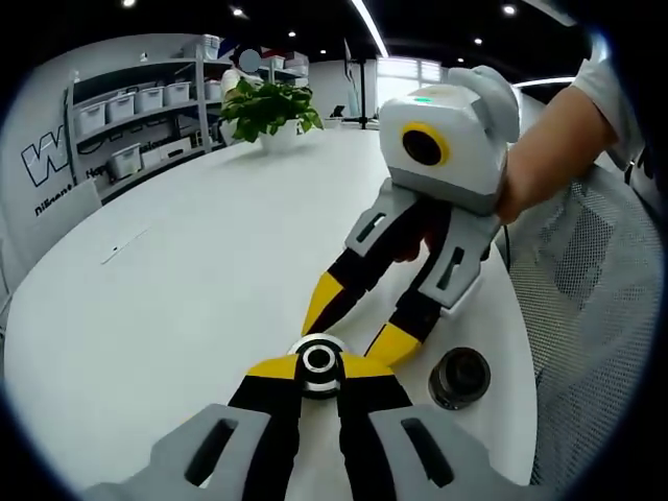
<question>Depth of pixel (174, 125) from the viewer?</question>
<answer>~187.2 cm.</answer>
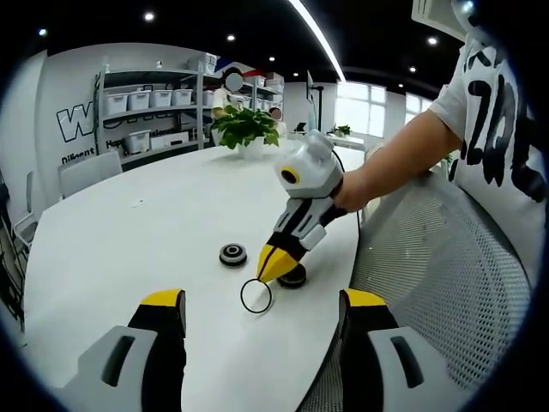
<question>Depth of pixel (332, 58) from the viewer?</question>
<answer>~276.0 cm.</answer>
